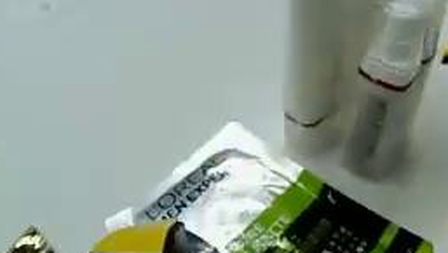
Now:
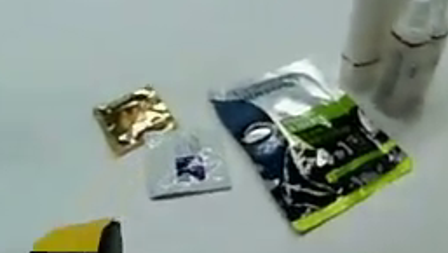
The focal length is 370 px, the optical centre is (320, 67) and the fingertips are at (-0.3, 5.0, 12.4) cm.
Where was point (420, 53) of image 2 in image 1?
[410, 92]
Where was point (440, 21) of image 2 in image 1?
[428, 37]
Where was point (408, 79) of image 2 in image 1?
[393, 127]
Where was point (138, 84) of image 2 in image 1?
[21, 232]
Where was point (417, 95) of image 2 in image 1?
[402, 136]
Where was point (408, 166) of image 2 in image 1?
out of view
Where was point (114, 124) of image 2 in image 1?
out of view
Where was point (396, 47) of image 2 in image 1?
[370, 92]
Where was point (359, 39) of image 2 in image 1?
[308, 87]
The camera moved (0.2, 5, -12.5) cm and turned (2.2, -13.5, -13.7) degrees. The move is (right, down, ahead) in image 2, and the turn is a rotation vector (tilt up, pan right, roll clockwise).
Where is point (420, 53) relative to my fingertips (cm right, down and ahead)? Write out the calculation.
Same point in image 1: (410, 92)
Lens distortion: small
Without the rotation = (410, 92) rotated by (-2.2, 13.5, 13.7) degrees = (498, 143)
Parallax in y = 143 - 53 = 90 px
Pixels from centre = 143 - 67 = 76 px
Depth = (focal length × move down - pixels from centre × move ahead) / parallax = (370 × 5 - 76 × (-12.5)) / 90 = (1850 - (-950)) / 90 = 2800 / 90 = 31.1 cm
Right of the camera ≈ 8.7 cm
Down from the camera ≈ -1.2 cm
Offset = (right, down, depth) - fingertips = (8.7, -1.2, 31.1) - (-0.3, 5.0, 12.4) = (9.0, -6.2, 18.7) cm
Would the fingertips close on that exact spot? no
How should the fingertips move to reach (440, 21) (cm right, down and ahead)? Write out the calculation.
Same point in image 1: (428, 37)
Lens distortion: small
Without the rotation = (428, 37) rotated by (-2.2, 13.5, 13.7) degrees = (534, 89)
Parallax in x = 534 - 440 = 94 px
Pixels from centre = 534 - 320 = 214 px
Depth = (focal length × move right - pixels from centre × move ahead) / parallax = (370 × 0.2 - 214 × (-12.5)) / 94 = (74 - (-2675)) / 94 = 2749 / 94 = 29.2 cm
Right of the camera ≈ 9.9 cm
Down from the camera ≈ -3.7 cm
Offset = (right, down, depth) - fingertips = (9.9, -3.7, 29.2) - (-0.3, 5.0, 12.4) = (10.2, -8.7, 16.8) cm
Would the fingertips close on that exact spot? no
